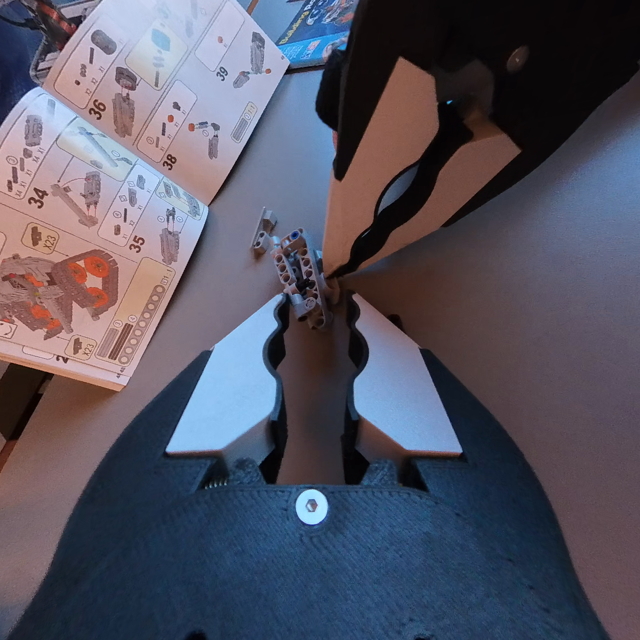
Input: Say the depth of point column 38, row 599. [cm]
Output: 4.3
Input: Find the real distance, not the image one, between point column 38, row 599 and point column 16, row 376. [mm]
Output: 401
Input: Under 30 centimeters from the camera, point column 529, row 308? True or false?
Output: True
